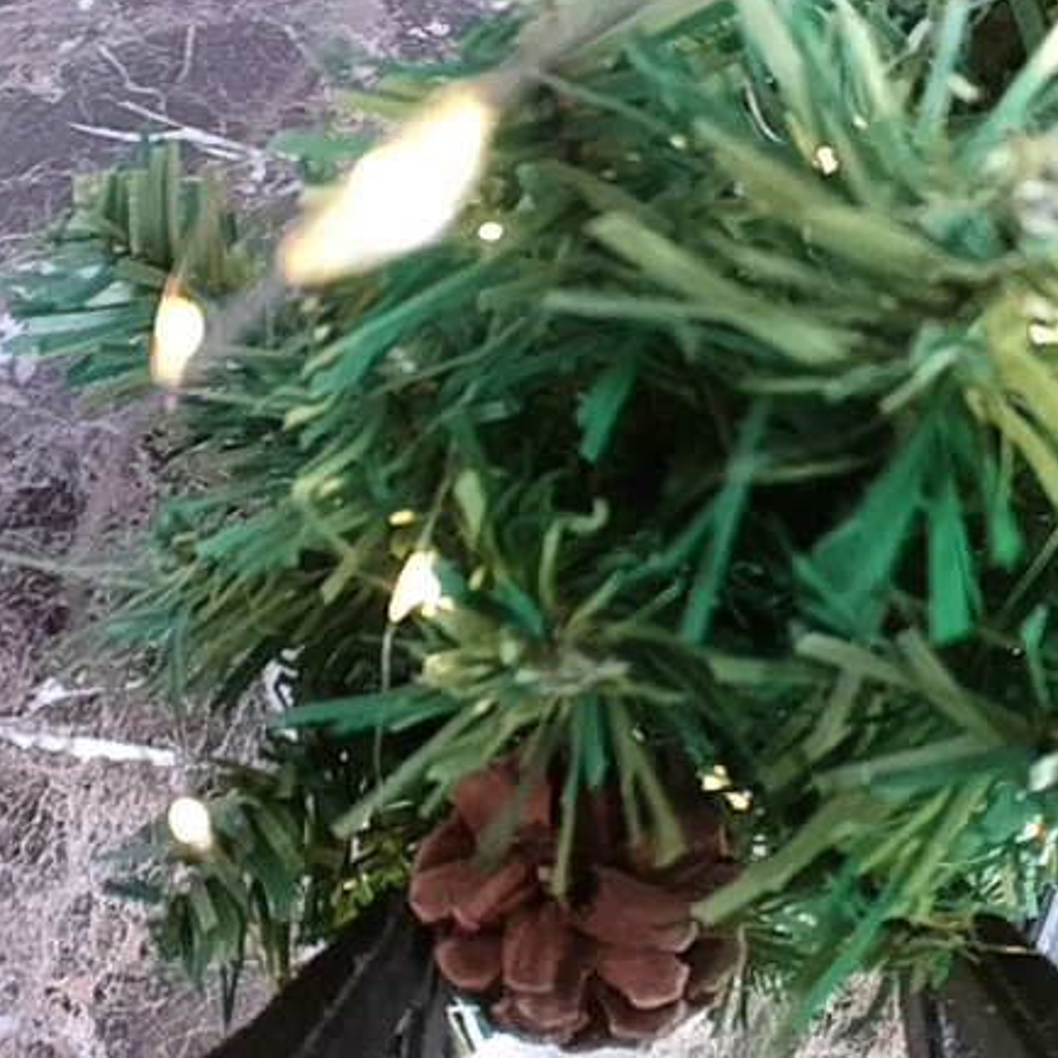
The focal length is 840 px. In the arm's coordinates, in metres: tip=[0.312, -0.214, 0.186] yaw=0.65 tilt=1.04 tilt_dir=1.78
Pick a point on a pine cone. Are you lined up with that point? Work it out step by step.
Pine cone: pixel (596, 966)
Where the gripper would land, going straight down: (675, 919)
Offset right in the picture ≈ -0.016 m
Offset up in the picture ≈ -0.004 m
Picture right, in the arm's axes = (cos(yaw), sin(yaw)) = (cos(0.65), sin(0.65)) = (0.796, 0.605)
Picture up, in the arm's axes = (-sin(yaw), cos(yaw)) = (-0.605, 0.796)
Move = offset right · picture right + offset up · picture up = -0.016 · (0.796, 0.605) + (-0.004) · (-0.605, 0.796) = (-0.010, -0.013) m
Target = tip + move = (0.312, -0.214) + (-0.010, -0.013) = (0.302, -0.227) m
Length of the move = √((-0.010)² + (-0.013)²) = 0.016 m
Lined up (within 0.02 m)? 0.016 < 0.02, so yes
